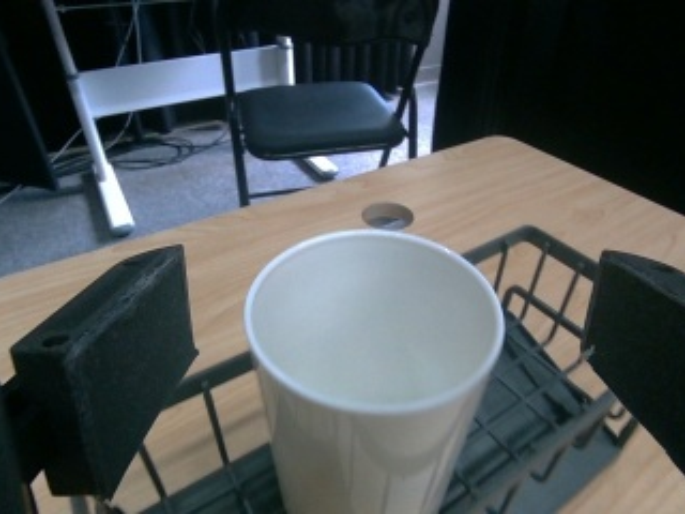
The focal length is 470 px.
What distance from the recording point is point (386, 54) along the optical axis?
220.1 cm

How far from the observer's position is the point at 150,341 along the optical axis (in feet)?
0.255

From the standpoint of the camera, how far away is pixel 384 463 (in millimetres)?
117

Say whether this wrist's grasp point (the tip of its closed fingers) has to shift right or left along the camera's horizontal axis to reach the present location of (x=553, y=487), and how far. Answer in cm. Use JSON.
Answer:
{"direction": "right", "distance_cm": 9.2}

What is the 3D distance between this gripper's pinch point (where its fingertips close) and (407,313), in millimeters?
52

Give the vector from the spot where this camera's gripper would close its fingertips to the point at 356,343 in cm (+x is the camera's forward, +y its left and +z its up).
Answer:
(5.6, 0.5, -2.4)

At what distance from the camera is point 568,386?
0.828 ft

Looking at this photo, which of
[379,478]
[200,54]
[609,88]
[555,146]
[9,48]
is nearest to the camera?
[379,478]

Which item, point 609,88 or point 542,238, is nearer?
point 542,238

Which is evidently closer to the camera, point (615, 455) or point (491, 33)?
point (615, 455)

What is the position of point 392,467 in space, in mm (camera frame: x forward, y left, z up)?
(119, -13, -54)

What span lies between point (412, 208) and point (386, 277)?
0.303 metres

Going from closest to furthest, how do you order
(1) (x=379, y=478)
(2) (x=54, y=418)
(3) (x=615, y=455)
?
(2) (x=54, y=418) < (1) (x=379, y=478) < (3) (x=615, y=455)

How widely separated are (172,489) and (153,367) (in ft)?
0.638

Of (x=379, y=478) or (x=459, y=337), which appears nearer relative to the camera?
(x=379, y=478)

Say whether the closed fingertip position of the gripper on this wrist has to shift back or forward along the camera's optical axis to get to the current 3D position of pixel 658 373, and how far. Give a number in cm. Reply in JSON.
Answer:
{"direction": "back", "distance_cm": 3.8}

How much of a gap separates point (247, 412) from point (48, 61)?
1815mm

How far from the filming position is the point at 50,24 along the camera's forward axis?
1345 mm

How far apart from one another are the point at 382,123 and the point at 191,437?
90.1cm

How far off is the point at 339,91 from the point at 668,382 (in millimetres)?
1243

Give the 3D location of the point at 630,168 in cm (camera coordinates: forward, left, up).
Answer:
(120.0, -75.1, 23.2)

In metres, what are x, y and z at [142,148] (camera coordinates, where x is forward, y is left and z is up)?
(1.920, 0.827, 0.448)

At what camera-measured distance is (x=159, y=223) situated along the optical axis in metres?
1.496

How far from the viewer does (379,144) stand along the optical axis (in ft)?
3.414

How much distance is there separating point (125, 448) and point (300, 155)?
0.973 meters

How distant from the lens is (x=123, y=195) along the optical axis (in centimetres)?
158.4

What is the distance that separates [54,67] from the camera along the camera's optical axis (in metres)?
1.621
